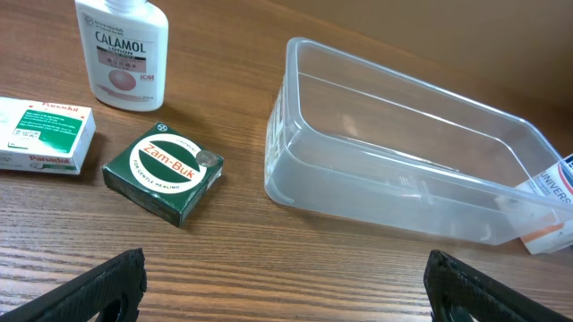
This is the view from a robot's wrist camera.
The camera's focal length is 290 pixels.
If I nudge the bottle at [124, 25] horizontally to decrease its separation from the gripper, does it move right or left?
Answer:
Right.
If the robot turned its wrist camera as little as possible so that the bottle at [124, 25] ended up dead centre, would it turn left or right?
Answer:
Left.
